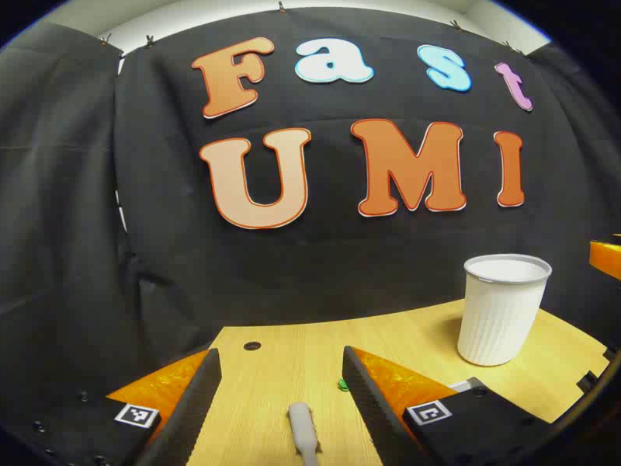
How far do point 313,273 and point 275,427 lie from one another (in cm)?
49.8

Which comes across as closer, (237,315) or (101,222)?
(101,222)

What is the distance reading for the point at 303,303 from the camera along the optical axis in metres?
0.75

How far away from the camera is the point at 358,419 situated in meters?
0.33

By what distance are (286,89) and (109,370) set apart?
111.5 centimetres

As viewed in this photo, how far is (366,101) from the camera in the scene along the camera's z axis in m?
0.67

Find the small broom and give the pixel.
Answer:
[305,443]

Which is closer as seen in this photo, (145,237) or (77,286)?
(77,286)

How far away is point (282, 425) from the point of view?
0.33 meters

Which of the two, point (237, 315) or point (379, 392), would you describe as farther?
point (237, 315)

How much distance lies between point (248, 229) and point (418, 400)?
687 millimetres

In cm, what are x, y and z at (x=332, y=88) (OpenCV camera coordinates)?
(8.8, -53.2, 66.9)

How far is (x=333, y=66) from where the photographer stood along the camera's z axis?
2.176ft

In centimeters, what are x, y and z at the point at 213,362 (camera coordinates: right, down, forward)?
(-5.8, 9.2, 12.5)

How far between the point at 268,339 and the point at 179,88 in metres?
1.07

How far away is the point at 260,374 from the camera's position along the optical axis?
1.667ft

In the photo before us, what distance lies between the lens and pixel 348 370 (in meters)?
0.13

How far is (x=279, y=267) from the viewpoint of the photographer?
72.8cm
